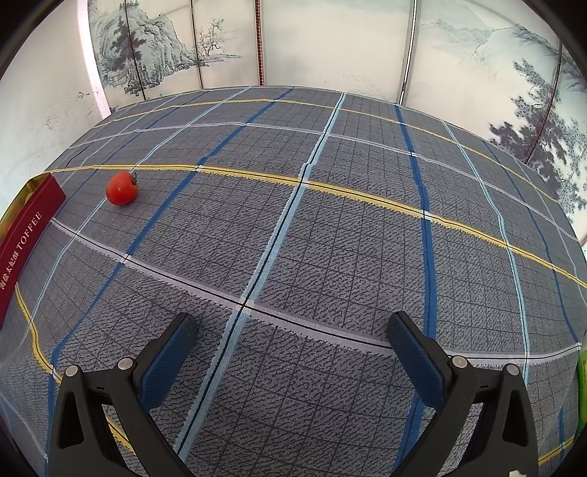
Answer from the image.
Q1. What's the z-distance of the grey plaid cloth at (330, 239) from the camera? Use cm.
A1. 14.6

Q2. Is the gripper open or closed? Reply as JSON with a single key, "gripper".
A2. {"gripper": "open"}

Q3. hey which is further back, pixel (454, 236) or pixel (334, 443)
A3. pixel (454, 236)

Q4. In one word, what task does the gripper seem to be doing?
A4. Picking

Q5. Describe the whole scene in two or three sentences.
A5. A dark grey cloth with blue, white and yellow plaid lines covers a flat surface, and a small round red object that looks like a cherry tomato rests on it towards the upper left. Two black gripper fingers reach in from the bottom of the view, and a dark red box with lettering on its side is partly visible at the left edge. Behind the surface is a pale background with thin dark vertical lines and blurry dark patches.

